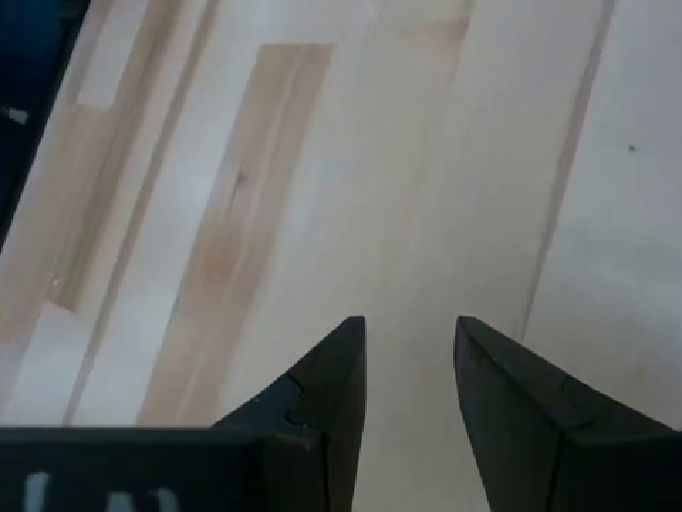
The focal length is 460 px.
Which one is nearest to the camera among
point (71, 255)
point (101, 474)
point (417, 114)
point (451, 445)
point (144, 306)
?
point (101, 474)

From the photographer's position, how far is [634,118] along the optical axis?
4.75 inches

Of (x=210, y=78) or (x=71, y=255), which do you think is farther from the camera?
(x=71, y=255)

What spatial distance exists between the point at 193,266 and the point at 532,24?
15.0 cm

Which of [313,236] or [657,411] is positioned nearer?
[657,411]

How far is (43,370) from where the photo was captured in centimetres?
22.3

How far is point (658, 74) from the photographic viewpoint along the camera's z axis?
120 mm

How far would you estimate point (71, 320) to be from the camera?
22.0 cm

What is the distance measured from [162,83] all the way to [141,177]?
0.047 m

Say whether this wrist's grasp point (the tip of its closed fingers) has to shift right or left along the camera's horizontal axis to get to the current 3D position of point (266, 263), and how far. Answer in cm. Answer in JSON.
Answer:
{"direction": "left", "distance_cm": 4.4}

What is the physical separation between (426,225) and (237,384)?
0.289 feet

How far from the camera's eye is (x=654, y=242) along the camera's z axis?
0.370 feet

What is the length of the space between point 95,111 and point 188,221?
0.327 ft

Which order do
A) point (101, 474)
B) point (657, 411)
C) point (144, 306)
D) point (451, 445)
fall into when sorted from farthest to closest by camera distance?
point (144, 306) > point (451, 445) > point (657, 411) > point (101, 474)

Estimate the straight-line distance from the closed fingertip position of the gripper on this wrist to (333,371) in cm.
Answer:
3.8

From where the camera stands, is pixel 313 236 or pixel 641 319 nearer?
pixel 641 319

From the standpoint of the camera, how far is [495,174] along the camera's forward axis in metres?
0.136

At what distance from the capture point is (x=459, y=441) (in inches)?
4.99

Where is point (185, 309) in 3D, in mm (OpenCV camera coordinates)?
(-62, 21, 186)

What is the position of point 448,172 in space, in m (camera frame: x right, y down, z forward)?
(0.034, -0.026, 0.144)

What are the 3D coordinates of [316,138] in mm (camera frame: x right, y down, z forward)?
(-9, -44, 172)

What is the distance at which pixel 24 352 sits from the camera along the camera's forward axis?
23.3cm

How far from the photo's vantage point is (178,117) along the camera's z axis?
0.212 metres

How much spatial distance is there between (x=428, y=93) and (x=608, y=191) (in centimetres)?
6.6

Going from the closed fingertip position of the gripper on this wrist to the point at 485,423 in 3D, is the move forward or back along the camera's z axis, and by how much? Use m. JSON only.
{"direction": "back", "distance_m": 0.027}

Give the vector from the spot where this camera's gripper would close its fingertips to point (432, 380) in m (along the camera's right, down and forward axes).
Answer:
(0.010, 0.018, 0.026)
